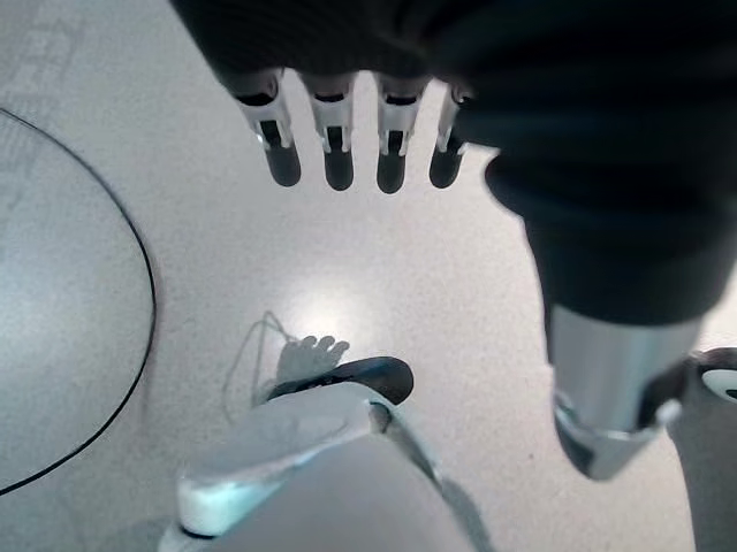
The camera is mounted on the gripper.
### Identify the one closer to the camera: the spot at (493, 488) or the spot at (712, 229).
A. the spot at (493, 488)
B. the spot at (712, 229)
B. the spot at (712, 229)

### Identify the one closer to the camera: the spot at (236, 163) or the spot at (437, 150).
A. the spot at (236, 163)
B. the spot at (437, 150)
B. the spot at (437, 150)

### Identify the one closer to the camera: the spot at (63, 182) or the spot at (340, 498).
A. the spot at (340, 498)
B. the spot at (63, 182)
A. the spot at (340, 498)

### Judging from the image, how far is the spot at (236, 163) from the spot at (493, 488)?
A. 54.5 cm
B. 36.1 cm
C. 23.9 cm
A. 54.5 cm

### What depth does the camera see the spot at (232, 63) at?
A. 3.2 cm
B. 4.8 cm
C. 7.2 cm
C. 7.2 cm

### Any idea how far the spot at (63, 182) is from the spot at (232, 63)?
A. 53.5 cm
B. 29.3 cm
A. 53.5 cm

